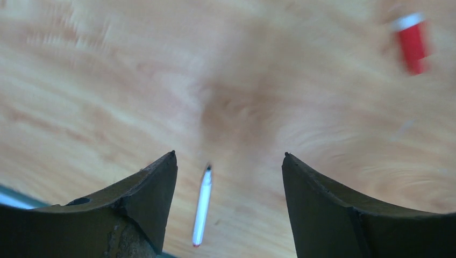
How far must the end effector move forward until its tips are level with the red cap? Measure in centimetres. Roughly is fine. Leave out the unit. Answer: 7
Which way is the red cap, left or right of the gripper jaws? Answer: right
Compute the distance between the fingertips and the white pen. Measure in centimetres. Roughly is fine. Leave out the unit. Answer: 9
